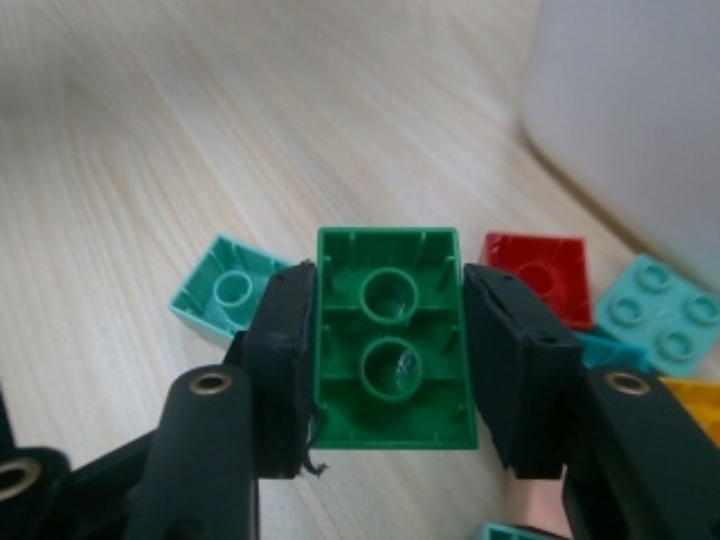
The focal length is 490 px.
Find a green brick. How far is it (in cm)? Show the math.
Location: (392, 381)
Opposite edges: (394, 230), (394, 448)
Size in the image = 448 − 230 = 218 px
Real size ≈ 4.7 cm
Distance from the camera = focal length × real size / size in the image = 490 × 4.7 / 218 = 10.6 cm
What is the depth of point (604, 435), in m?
0.06
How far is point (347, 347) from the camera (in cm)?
10.1
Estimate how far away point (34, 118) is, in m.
0.24
